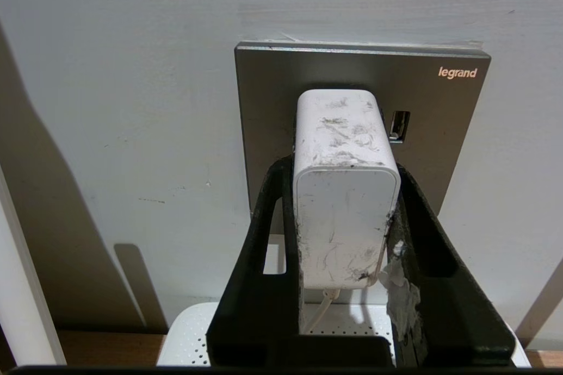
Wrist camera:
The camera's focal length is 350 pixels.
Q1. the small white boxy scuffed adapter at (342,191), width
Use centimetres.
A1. roughly 3.1 centimetres

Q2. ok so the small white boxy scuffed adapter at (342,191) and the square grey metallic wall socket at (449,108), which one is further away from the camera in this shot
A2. the square grey metallic wall socket

